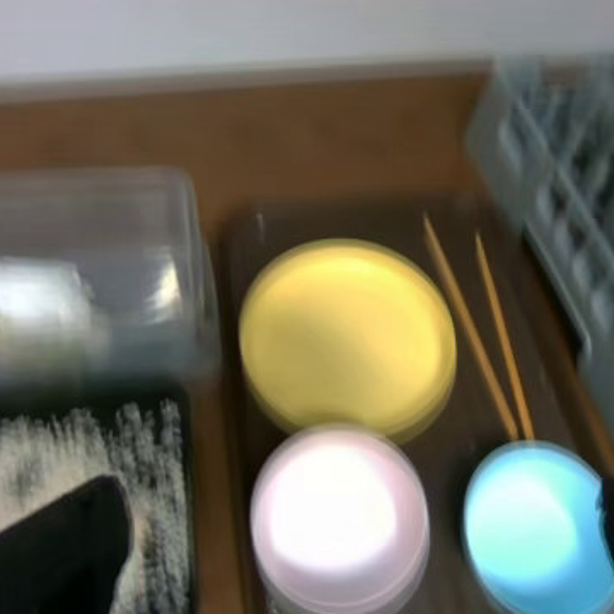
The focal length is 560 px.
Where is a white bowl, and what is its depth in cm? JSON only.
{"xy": [341, 522], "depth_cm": 40.8}
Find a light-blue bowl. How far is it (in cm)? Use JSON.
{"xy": [534, 536], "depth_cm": 42.6}
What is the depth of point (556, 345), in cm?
51.9
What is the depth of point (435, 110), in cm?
67.4
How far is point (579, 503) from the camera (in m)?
0.424
